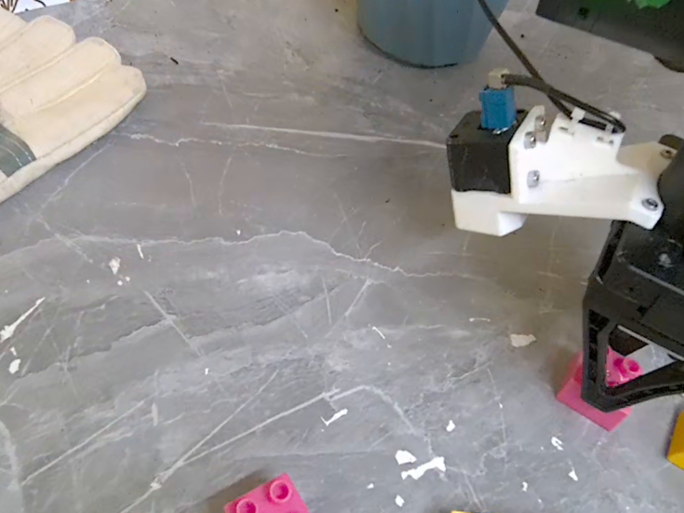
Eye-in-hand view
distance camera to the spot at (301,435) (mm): 299
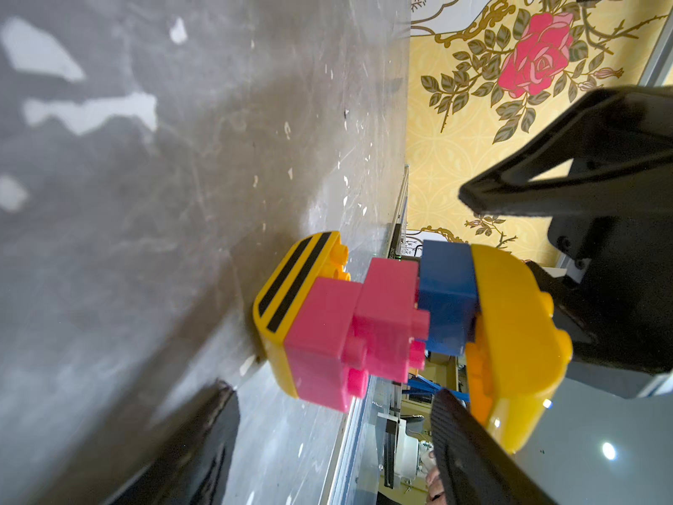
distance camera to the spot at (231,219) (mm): 88
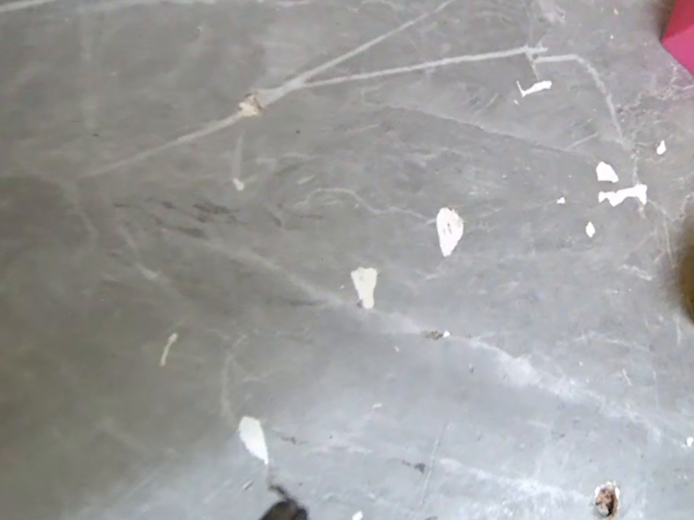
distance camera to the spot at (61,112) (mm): 158
